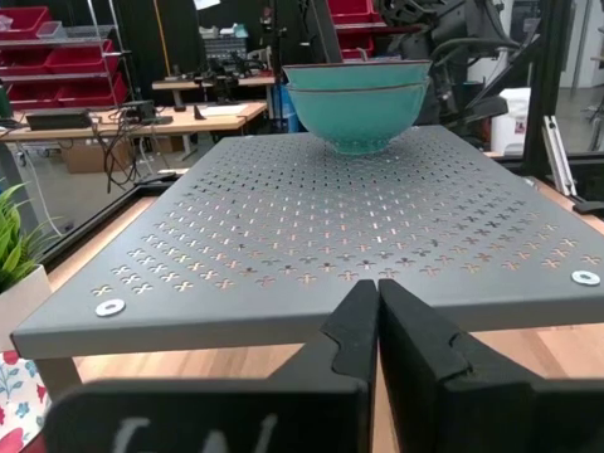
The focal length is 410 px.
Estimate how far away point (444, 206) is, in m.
0.217
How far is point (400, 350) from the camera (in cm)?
7.6
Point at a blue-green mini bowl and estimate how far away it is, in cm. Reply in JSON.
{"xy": [356, 118], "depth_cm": 30.6}
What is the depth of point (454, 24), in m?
0.507
